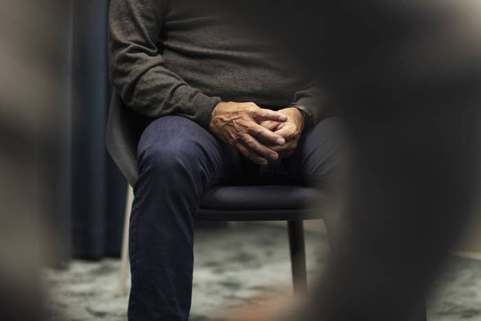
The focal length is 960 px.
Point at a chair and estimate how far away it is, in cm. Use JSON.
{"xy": [217, 195], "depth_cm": 225.1}
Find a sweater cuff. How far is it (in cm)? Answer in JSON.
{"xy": [205, 108], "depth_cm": 227.3}
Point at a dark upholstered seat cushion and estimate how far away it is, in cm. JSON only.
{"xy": [261, 198], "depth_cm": 225.8}
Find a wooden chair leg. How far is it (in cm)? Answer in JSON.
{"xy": [125, 246], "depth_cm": 312.2}
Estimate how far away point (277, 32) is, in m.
1.117
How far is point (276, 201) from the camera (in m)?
2.256
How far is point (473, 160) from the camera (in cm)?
107.5
